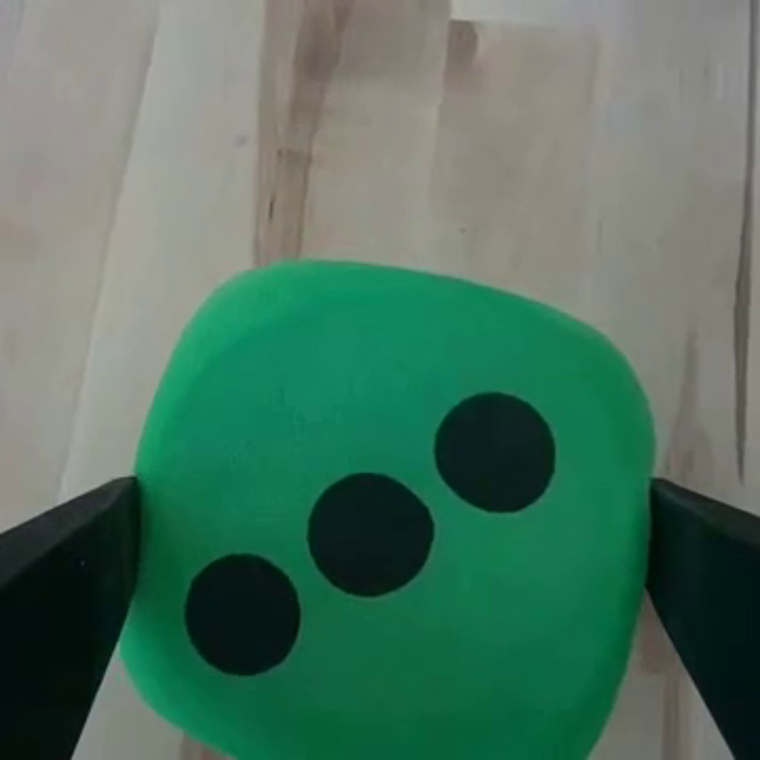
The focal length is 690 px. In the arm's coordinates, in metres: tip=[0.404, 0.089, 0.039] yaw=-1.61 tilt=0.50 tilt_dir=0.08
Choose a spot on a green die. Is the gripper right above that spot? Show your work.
Green die: at (395, 457)
Where the gripper would land: (392, 504)
Offset right in the image ≈ 0.001 m
Offset up in the image ≈ 0.008 m
Image right, in the arm's axes = (cos(yaw), sin(yaw)) = (cos(-1.61), sin(-1.61)) = (-0.039, -0.999)
Image up, in the arm's axes = (-sin(yaw), cos(yaw)) = (0.999, -0.039)
Move = offset right × image right + offset up × image up = 0.001 × (-0.039, -0.999) + 0.008 × (0.999, -0.039) = (0.008, -0.001) m
New position = tip + move = (0.404, 0.089) + (0.008, -0.001) = (0.412, 0.088) m
Length of the move = √(0.008² + (-0.001)²) = 0.008 m
Lined up (within 0.02 m)? 0.008 < 0.02, so yes
